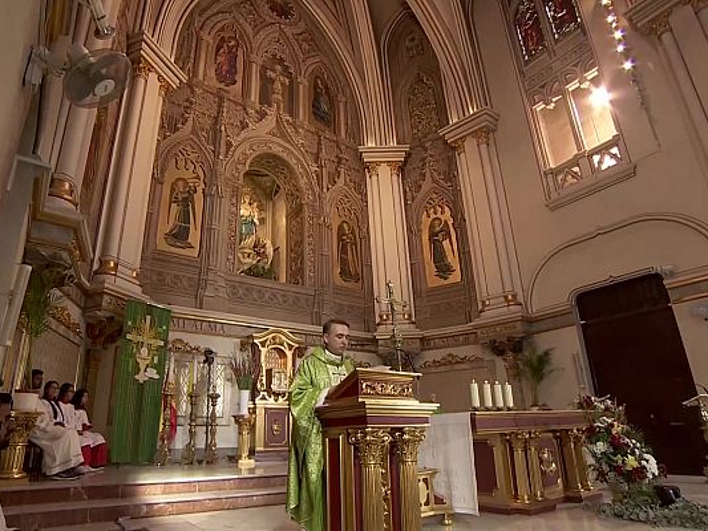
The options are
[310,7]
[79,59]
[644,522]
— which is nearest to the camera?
[79,59]

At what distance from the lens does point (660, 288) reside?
9450 millimetres

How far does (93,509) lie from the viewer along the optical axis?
461 centimetres

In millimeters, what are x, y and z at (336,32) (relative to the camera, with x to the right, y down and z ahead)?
(-623, -7945, 15509)

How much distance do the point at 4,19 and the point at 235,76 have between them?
39.9ft

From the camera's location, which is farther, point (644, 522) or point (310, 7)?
point (310, 7)

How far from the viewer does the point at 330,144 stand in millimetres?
14794

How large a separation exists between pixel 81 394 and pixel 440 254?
1004 cm

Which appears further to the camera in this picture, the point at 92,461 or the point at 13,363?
the point at 92,461

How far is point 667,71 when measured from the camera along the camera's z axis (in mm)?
9888

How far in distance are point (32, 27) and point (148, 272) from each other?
294 inches

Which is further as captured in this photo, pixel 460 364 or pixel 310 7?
pixel 310 7

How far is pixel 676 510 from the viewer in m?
4.76

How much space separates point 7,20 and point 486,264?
453 inches

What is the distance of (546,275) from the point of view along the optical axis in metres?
11.4

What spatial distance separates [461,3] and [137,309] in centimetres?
1315

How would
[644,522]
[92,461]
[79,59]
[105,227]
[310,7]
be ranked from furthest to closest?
[310,7], [105,227], [92,461], [644,522], [79,59]

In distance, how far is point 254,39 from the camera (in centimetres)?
1392

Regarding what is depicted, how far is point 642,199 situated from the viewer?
32.5 ft

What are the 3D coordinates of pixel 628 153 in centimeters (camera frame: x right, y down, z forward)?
(580, -239, 1026)

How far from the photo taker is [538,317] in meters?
11.3

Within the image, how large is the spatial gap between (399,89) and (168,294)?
35.0 ft

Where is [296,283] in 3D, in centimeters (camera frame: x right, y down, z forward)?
(-165, 51, 1284)
